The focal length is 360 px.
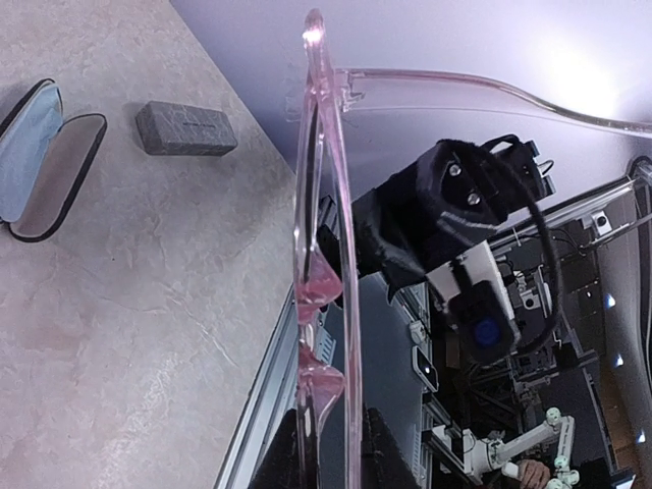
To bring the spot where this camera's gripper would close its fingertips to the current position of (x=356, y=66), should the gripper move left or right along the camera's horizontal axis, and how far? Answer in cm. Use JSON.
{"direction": "right", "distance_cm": 5.6}

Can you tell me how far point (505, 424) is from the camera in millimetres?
2785

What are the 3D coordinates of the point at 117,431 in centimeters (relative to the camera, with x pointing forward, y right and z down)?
(24.7, -18.2, 16.2)

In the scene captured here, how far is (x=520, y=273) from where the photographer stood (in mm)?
847

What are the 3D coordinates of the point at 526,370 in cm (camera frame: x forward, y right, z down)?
(321.3, 207.9, 130.6)

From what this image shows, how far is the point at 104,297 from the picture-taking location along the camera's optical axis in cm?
29.3

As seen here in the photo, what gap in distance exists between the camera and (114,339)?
0.286 meters

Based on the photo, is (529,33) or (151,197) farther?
(529,33)

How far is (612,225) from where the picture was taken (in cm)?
67.3

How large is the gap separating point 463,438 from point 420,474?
12.43 inches

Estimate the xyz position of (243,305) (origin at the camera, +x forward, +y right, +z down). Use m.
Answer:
(0.459, -0.109, 0.078)

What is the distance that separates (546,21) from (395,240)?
65.7cm

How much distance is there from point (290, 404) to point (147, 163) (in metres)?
0.365

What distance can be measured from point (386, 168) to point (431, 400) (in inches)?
23.19

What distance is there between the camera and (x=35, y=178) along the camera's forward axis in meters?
0.254

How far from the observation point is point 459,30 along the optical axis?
1.881 feet

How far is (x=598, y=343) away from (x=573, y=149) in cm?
454.9

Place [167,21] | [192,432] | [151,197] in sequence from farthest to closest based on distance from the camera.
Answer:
1. [167,21]
2. [151,197]
3. [192,432]

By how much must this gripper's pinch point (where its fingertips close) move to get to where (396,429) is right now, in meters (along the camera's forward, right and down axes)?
(0.574, 0.142, 0.329)

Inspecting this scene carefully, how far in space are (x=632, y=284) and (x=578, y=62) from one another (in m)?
4.280

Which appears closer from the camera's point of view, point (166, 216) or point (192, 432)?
point (192, 432)

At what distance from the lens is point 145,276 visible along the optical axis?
0.344m

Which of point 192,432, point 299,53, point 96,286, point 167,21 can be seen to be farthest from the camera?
point 299,53

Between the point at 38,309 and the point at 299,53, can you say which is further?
the point at 299,53

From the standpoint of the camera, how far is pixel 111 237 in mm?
323

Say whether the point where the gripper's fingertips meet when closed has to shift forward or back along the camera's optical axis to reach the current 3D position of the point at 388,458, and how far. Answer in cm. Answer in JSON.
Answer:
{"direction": "back", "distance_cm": 2.8}

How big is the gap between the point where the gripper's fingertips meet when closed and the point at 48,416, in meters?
0.260
